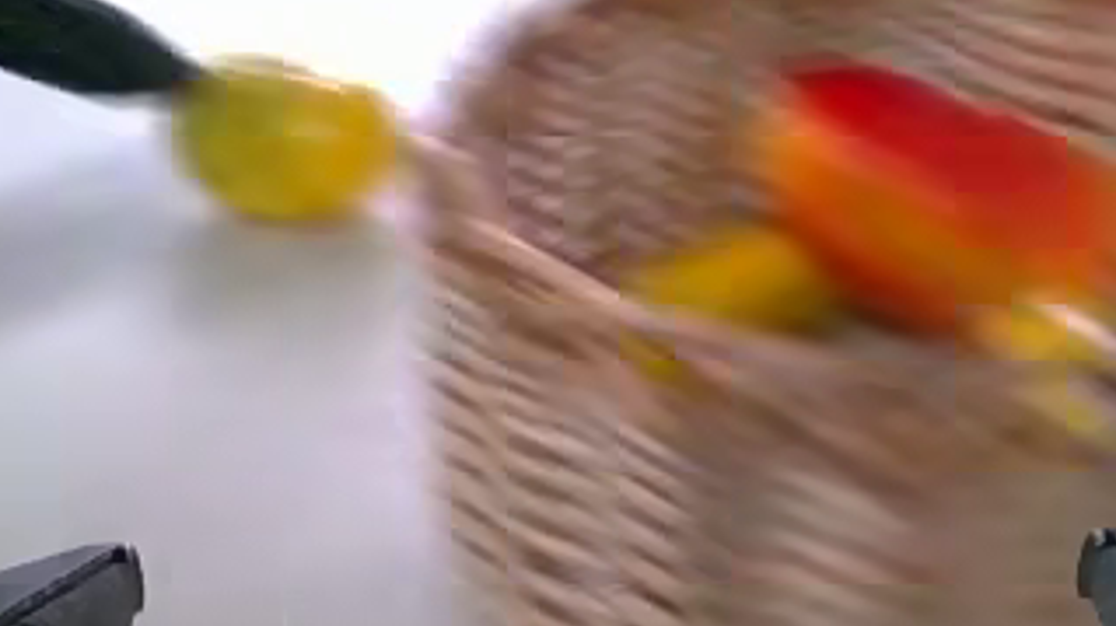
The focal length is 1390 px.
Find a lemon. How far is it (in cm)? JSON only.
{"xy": [292, 145], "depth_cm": 39.8}
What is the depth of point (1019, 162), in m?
0.31
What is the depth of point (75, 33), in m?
0.38
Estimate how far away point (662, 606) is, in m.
0.21
